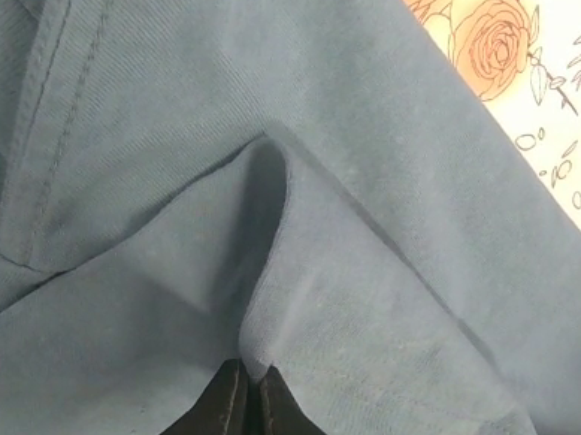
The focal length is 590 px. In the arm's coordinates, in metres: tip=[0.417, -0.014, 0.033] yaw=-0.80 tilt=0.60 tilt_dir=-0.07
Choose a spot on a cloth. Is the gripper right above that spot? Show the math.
Cloth: pixel (265, 263)
Going straight down, the gripper lands at: (237, 361)
Error right in the picture ≈ 0.007 m
Error up in the picture ≈ 0.028 m
Picture right, in the arm's axes = (cos(yaw), sin(yaw)) = (cos(-0.80), sin(-0.80)) = (0.697, -0.717)
Picture up, in the arm's axes = (-sin(yaw), cos(yaw)) = (0.717, 0.697)
Move = error right × picture right + error up × picture up = 0.007 × (0.697, -0.717) + 0.028 × (0.717, 0.697) = (0.025, 0.014) m
New position = tip + move = (0.417, -0.014) + (0.025, 0.014) = (0.442, 0.000) m
Distance to move = √(0.025² + 0.014²) = 0.029 m
Lined up (within 0.02 m)? 0.029 ≥ 0.02, so no
